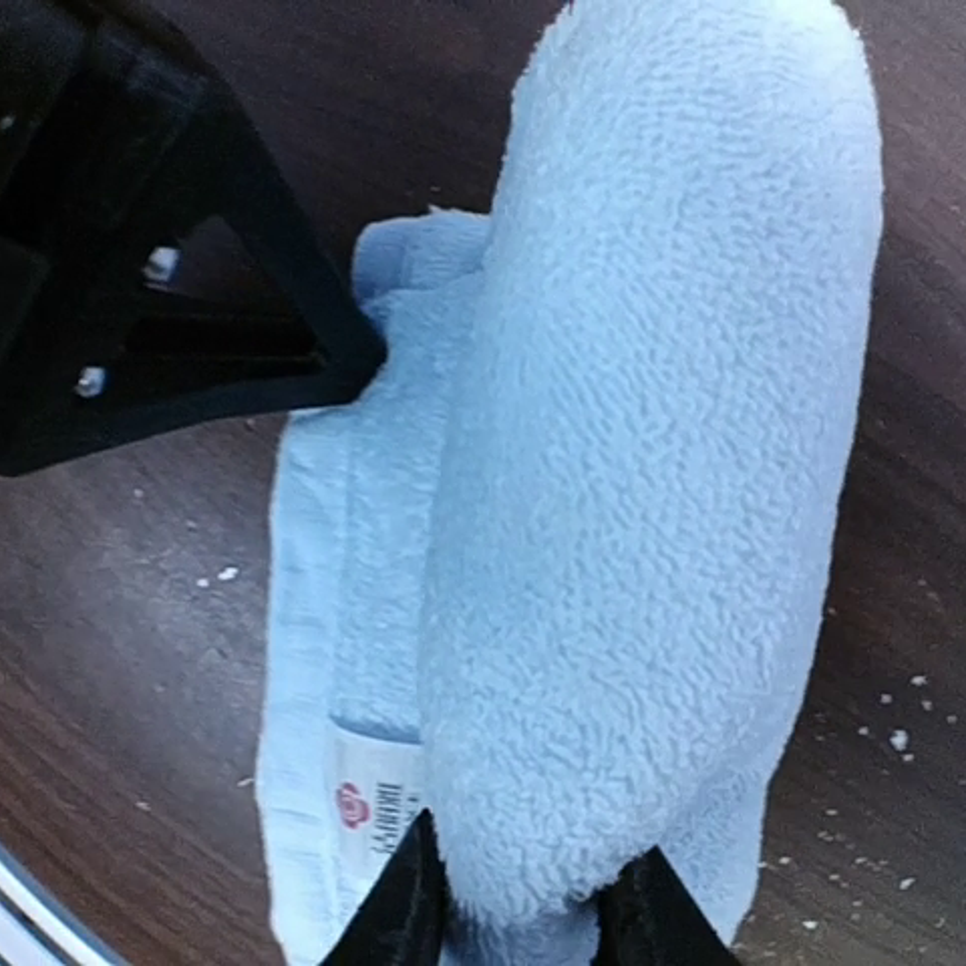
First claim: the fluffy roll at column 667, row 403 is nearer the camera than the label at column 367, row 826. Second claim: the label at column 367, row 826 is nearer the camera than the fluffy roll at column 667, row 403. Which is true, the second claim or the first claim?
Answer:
the first claim
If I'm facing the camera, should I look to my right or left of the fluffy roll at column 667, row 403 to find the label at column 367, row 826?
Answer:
right
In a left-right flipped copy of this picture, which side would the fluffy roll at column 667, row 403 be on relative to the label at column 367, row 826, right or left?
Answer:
left
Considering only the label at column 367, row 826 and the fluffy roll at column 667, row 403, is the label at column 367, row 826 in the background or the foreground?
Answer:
the background
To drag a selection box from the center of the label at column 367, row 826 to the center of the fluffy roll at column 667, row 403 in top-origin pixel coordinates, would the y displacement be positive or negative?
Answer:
negative
